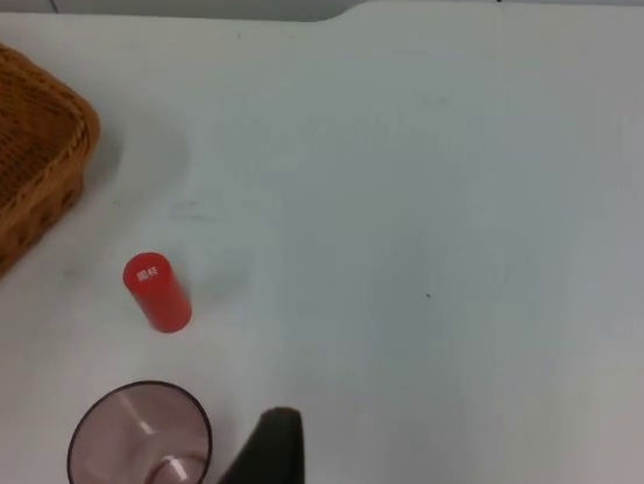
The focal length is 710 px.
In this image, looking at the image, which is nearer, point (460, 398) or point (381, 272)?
point (460, 398)

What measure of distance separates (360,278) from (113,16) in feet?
1.12

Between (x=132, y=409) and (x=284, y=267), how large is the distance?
0.17 metres

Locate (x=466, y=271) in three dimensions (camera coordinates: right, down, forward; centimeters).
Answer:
(10.1, 2.0, 49.6)

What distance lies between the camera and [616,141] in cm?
55.0

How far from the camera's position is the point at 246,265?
50.6 centimetres

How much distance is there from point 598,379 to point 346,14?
0.38 m

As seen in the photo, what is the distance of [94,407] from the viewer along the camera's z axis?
1.144 feet

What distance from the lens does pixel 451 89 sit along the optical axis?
23.04 inches

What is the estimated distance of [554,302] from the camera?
48.1 cm

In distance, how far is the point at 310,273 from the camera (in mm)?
500

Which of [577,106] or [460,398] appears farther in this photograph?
[577,106]

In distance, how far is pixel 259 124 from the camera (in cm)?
57.4

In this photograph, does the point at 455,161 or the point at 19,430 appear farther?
the point at 455,161

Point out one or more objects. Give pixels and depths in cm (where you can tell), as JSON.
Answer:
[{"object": "tinted transparent cup", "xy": [141, 454]}, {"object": "red cylinder", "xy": [155, 290], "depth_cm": 43.1}]

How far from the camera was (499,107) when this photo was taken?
1.880 feet

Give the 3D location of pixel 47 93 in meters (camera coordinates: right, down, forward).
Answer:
(-0.192, -0.103, 0.507)

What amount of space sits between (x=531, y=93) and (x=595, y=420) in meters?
0.27
